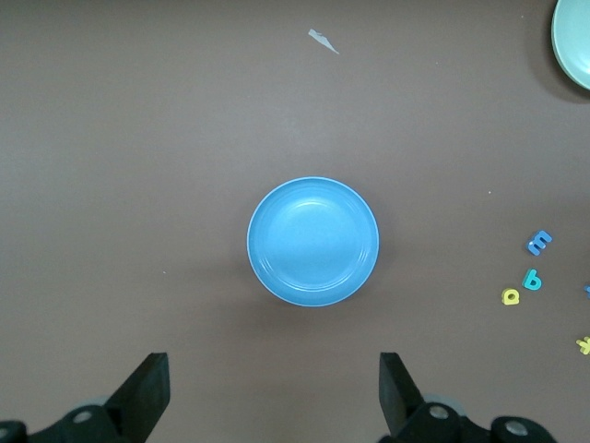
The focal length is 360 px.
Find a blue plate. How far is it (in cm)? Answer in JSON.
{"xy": [312, 231], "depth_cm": 55.6}
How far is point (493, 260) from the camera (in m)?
0.566
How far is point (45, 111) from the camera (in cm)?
53.7
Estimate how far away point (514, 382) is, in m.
0.590
